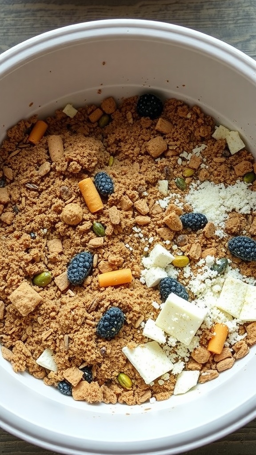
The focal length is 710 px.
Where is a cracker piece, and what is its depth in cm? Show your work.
Pixel: (25, 298)
Edges: (20, 284), (30, 312)
Span in pixels = sqrt((30 - 20)^2 + (312 - 284)^2) = 30 px
True span ≈ 2.1 cm
Distance = focal length * true span / span in pixels = 710 * 2.1 / 30 = 49.7 cm
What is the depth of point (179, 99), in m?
0.542
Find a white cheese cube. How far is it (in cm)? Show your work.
Pixel: (180, 318)
Edges: (164, 303), (195, 333)
Span in pixels = sqrt((195 - 164)^2 + (333 - 303)^2) = 43 px
True span ≈ 3.1 cm
Distance = focal length * true span / span in pixels = 710 * 3.1 / 43 = 51.2 cm
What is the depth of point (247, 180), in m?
0.534
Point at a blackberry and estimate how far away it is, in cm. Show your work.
Pixel: (110, 323)
Edges: (101, 337), (120, 308)
Span in pixels = sqrt((120 - 101)^2 + (337 - 308)^2) = 35 px
True span ≈ 2.4 cm
Distance = focal length * true span / span in pixels = 710 * 2.4 / 35 = 48.7 cm
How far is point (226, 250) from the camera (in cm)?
52.6
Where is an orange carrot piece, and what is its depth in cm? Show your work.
Pixel: (90, 195)
Edges: (84, 178), (97, 211)
Span in pixels = sqrt((97 - 84)^2 + (211 - 178)^2) = 35 px
True span ≈ 2.6 cm
Distance = focal length * true span / span in pixels = 710 * 2.6 / 35 = 52.7 cm
